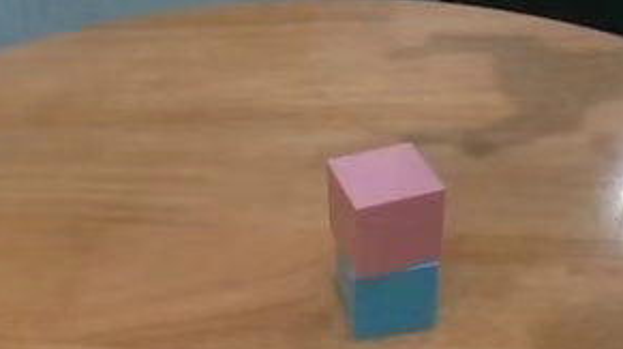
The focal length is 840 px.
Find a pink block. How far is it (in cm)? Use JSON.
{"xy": [386, 198], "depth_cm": 26.5}
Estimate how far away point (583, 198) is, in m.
0.35
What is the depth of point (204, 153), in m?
0.41
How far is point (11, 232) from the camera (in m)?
0.38
